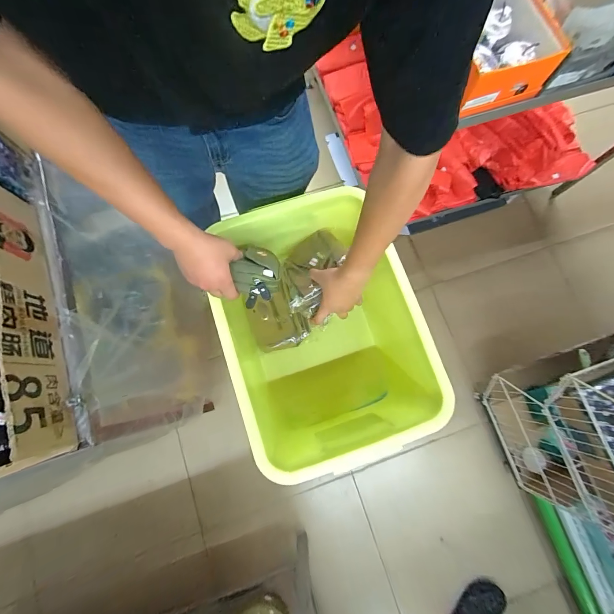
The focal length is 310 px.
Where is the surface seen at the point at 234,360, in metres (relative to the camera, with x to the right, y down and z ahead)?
(-0.131, 0.098, 0.568)

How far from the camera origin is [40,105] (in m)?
0.314

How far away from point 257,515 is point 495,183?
1641mm

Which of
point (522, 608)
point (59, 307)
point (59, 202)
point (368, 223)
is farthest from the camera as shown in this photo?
point (522, 608)

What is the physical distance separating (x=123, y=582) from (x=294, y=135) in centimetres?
164.4

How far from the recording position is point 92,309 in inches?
24.26

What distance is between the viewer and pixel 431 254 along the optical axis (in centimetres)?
199.3

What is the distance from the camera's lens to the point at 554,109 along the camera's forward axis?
129.2 centimetres

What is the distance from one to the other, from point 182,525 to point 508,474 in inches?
54.80

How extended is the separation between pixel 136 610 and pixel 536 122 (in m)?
2.401

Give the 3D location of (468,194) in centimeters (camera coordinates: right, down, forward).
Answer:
(67.5, -46.9, 130.2)

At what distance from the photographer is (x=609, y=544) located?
105.4cm

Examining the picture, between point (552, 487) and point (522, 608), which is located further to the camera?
point (522, 608)

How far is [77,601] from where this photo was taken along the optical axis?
1.154 m

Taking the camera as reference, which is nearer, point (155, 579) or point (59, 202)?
point (59, 202)

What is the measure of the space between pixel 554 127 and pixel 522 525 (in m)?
1.618

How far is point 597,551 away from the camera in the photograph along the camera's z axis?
1.078 metres

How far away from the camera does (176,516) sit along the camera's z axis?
4.328 ft

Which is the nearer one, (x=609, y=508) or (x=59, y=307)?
(x=59, y=307)

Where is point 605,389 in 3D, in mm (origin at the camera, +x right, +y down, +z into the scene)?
(862, 237, 898)

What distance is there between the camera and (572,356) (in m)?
1.261

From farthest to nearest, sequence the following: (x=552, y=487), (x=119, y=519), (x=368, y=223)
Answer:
(x=119, y=519) > (x=552, y=487) > (x=368, y=223)

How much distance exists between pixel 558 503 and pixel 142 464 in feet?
5.446
